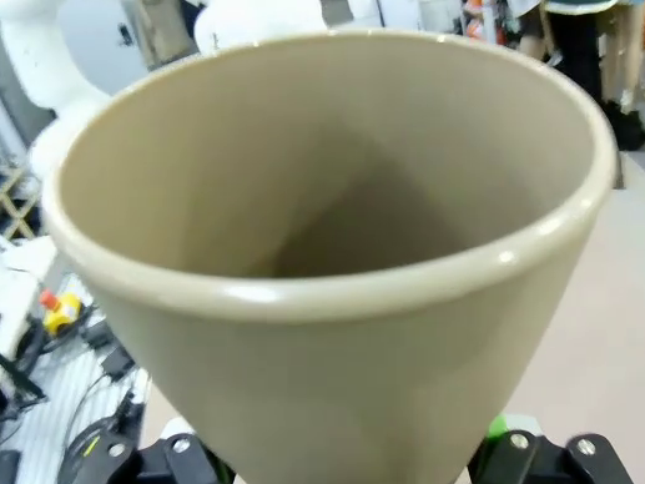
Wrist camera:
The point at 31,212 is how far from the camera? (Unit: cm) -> 301.3 cm.
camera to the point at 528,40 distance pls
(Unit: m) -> 1.923 m.
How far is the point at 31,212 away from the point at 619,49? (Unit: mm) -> 3941 mm.
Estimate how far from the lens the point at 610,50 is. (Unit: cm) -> 168.1 cm.
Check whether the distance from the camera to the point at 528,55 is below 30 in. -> No.
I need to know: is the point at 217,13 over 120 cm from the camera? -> No.
